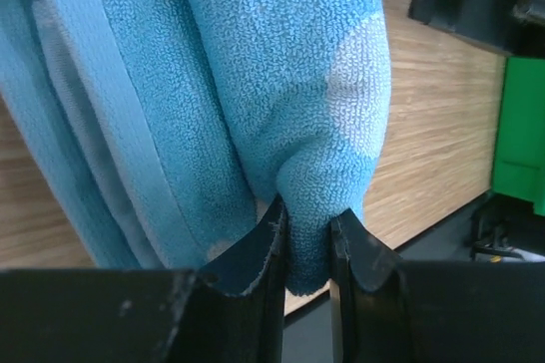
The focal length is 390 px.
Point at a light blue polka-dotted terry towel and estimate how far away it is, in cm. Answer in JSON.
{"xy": [196, 63], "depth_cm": 12.5}
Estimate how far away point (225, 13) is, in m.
0.114
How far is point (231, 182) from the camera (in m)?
0.137
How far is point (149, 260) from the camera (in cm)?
12.4
